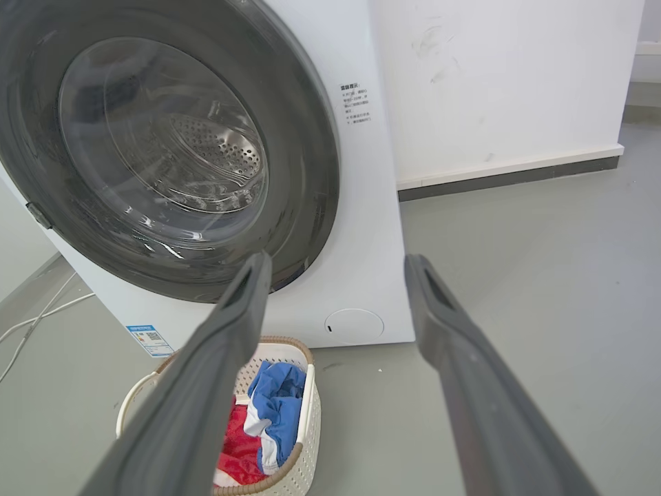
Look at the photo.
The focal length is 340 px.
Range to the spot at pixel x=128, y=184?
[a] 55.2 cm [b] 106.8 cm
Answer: [a]
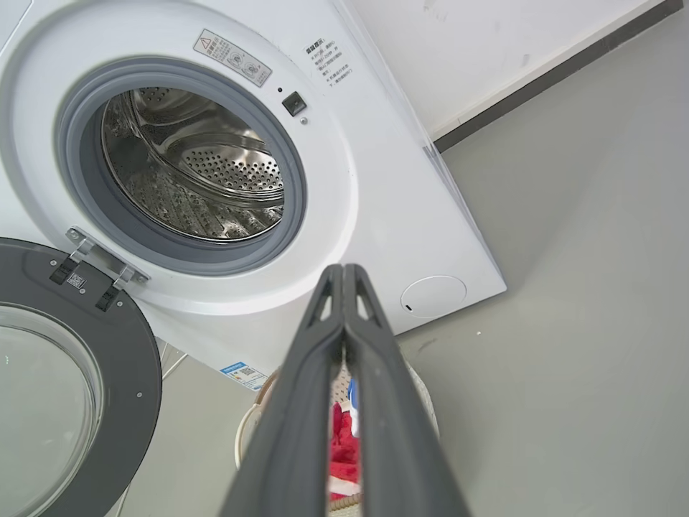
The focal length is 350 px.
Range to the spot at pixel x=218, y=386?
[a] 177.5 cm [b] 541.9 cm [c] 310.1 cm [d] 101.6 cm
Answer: [d]
